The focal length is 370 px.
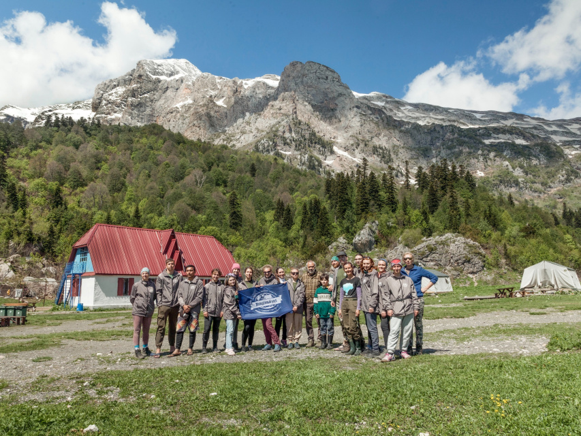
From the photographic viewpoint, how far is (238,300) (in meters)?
11.5

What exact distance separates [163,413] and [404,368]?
15.5ft

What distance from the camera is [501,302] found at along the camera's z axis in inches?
1152

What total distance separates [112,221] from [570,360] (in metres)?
81.9

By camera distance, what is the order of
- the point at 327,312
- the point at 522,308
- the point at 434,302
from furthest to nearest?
1. the point at 434,302
2. the point at 522,308
3. the point at 327,312

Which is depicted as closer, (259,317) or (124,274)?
(259,317)

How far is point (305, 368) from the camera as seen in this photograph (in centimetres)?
779

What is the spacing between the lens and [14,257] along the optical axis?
49134mm

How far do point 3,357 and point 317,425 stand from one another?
1011 cm

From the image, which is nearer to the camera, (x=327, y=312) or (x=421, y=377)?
(x=421, y=377)

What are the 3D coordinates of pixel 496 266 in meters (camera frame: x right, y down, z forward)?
(34.64, 8.26, 63.65)

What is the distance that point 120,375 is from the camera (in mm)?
7580

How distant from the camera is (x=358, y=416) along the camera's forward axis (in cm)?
505

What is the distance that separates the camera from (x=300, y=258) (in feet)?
249

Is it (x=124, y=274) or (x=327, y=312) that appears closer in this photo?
(x=327, y=312)

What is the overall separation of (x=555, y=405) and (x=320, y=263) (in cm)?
6692

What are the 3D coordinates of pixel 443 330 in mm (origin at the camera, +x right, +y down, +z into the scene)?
(5923, 4371, 14568)

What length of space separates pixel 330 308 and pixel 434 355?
304cm

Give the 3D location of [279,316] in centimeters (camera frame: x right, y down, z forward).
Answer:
(-34, 305, 1155)

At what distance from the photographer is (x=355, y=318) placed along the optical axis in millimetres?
10371

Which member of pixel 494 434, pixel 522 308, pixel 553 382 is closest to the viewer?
pixel 494 434

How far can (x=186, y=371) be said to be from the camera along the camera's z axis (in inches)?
308

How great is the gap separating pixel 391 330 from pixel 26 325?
20693 millimetres
